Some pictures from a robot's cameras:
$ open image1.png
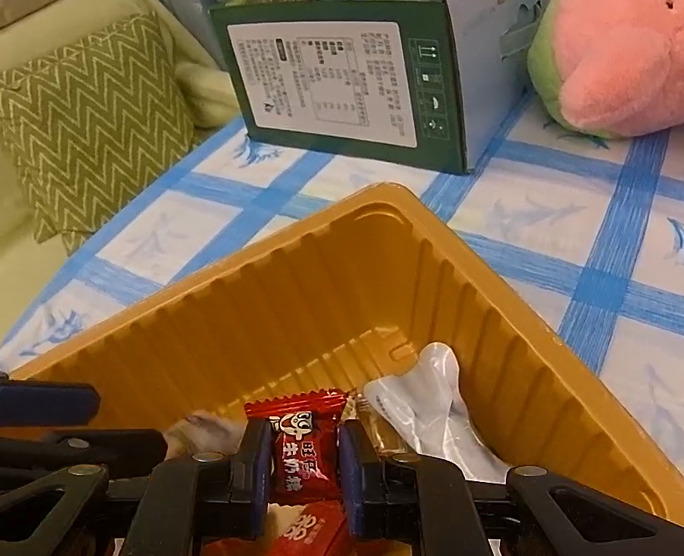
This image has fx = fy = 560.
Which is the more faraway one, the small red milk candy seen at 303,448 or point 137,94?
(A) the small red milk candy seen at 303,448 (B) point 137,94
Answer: B
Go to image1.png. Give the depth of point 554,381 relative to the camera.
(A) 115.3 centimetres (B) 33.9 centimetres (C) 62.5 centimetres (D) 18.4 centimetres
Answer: D
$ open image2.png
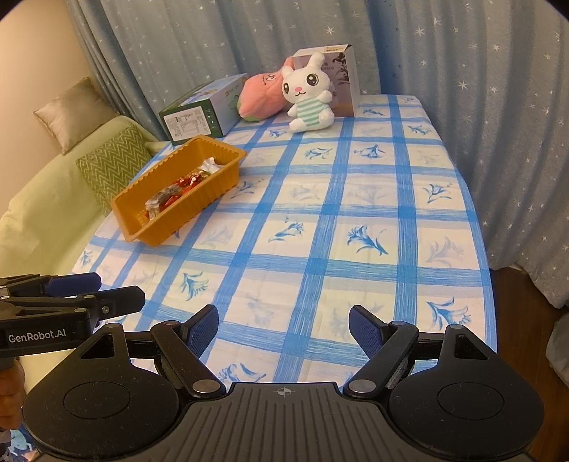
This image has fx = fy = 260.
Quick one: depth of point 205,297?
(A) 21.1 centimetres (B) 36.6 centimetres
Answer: B
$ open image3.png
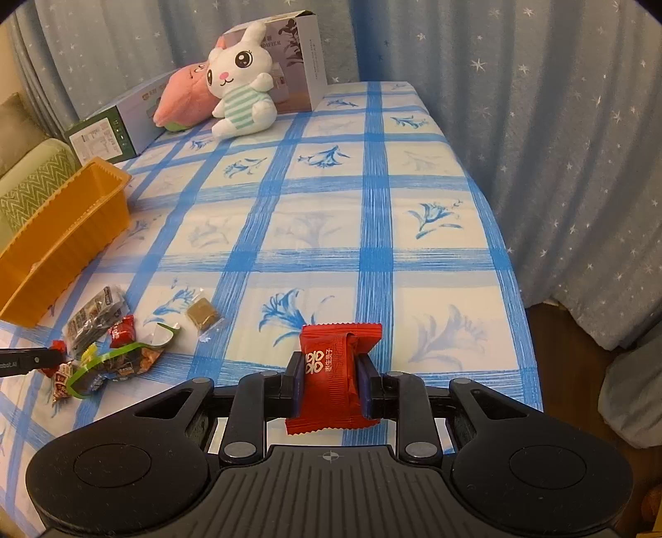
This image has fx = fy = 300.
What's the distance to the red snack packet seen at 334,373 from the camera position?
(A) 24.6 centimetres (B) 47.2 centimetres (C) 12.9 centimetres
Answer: C
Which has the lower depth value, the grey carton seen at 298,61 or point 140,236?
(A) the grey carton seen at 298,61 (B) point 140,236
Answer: B
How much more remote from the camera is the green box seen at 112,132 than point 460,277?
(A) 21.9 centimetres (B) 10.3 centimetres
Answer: A
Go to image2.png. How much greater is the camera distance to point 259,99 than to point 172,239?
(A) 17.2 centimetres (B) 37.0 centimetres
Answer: A
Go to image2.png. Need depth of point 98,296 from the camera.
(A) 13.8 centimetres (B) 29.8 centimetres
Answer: A
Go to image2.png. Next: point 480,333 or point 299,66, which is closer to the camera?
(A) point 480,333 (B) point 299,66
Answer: A
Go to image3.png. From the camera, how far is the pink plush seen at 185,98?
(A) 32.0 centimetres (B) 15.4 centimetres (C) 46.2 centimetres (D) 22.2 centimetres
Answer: C
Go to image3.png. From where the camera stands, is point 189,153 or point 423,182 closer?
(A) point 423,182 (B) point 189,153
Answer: A
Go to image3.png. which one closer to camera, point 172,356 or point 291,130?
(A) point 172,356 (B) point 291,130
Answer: A
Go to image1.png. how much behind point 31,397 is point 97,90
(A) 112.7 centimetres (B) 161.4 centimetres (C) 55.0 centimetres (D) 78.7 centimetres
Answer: D
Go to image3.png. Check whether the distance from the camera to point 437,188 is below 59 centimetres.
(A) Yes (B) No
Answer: A
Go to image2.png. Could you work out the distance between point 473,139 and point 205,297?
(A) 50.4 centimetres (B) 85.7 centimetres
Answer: B
